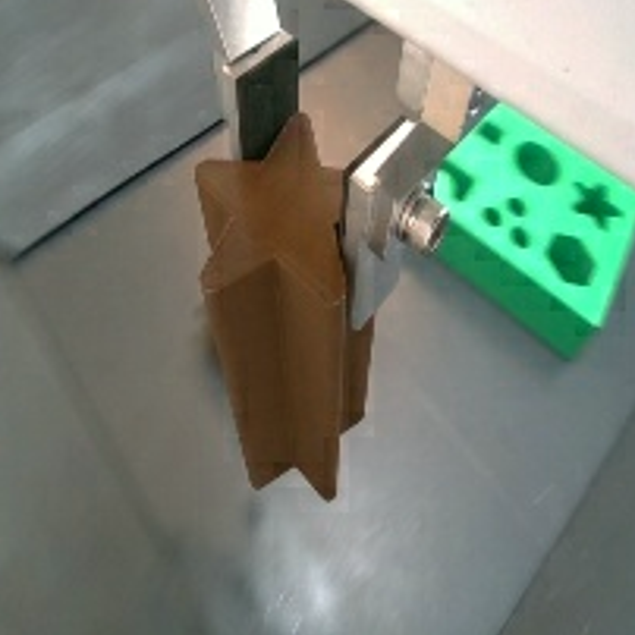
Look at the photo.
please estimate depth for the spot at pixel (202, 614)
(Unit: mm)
368 millimetres from the camera.
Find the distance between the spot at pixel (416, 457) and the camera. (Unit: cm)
I'd say 45.3 centimetres.
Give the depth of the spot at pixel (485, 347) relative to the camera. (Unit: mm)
It's about 513 millimetres away.
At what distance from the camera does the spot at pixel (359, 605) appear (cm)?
Somewhere near 39.3 centimetres.
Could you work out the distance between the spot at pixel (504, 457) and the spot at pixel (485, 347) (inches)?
Close to 3.5 inches.
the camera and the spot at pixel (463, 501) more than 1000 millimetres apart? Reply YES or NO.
NO.
